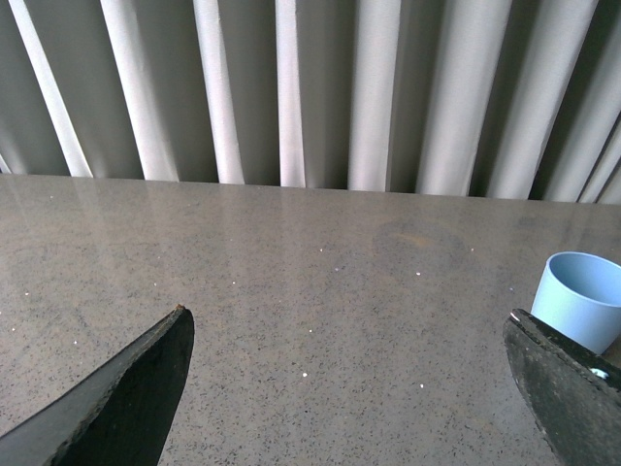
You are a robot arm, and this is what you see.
TCP lateral offset to the blue cup:
right by 22cm
end effector to the blue cup axial:
18cm
